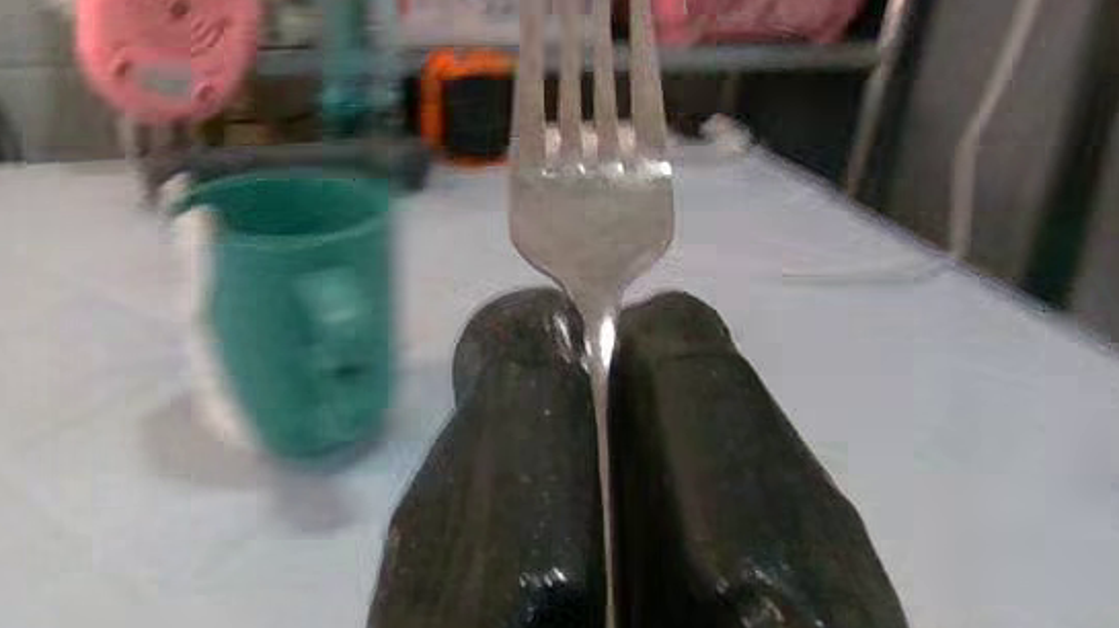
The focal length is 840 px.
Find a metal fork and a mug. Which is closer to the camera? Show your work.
Metal fork: at (590, 187), depth ~ 11.6 cm
Mug: at (294, 247), depth ~ 26.2 cm
Depths: 11.6 < 26.2
Closer: metal fork
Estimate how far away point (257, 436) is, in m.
0.295
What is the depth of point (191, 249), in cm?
27.1
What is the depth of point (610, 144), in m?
0.121
